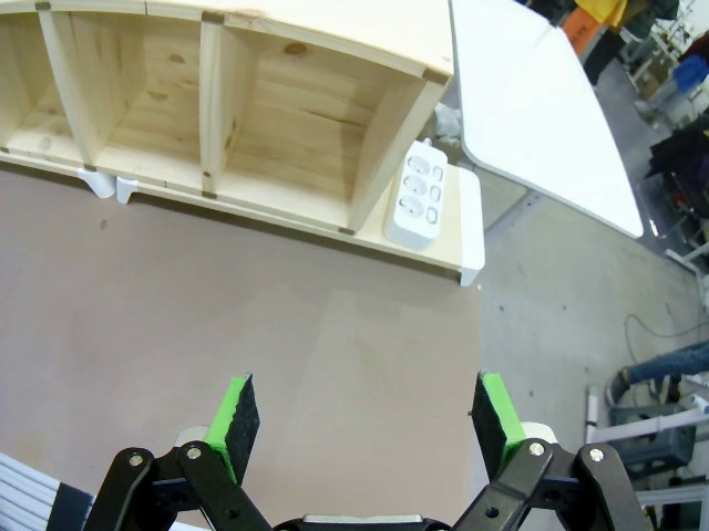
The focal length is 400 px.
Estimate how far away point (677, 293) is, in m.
2.39
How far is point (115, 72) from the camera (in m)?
0.42
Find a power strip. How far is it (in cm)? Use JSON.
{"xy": [425, 194], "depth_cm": 57.0}
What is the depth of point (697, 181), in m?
2.38
